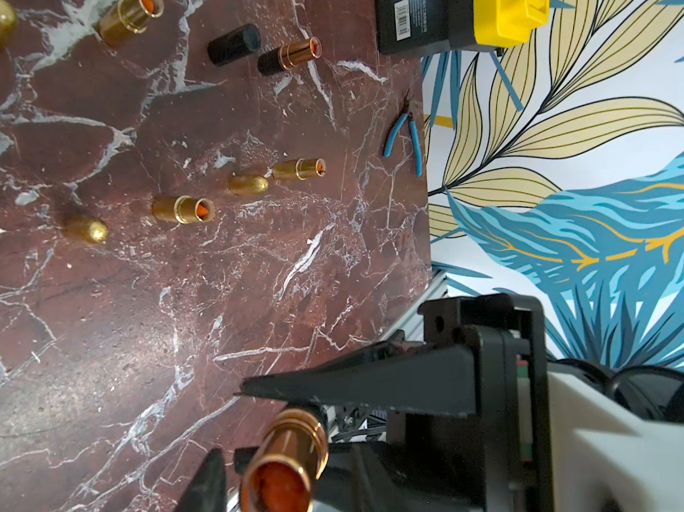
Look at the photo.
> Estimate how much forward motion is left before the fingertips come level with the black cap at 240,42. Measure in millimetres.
The black cap at 240,42 is 272 mm ahead.
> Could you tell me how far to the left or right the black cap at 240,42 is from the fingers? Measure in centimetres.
It's 3.9 cm to the left.
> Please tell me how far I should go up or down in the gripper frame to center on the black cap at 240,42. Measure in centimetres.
Go 9.5 cm up.
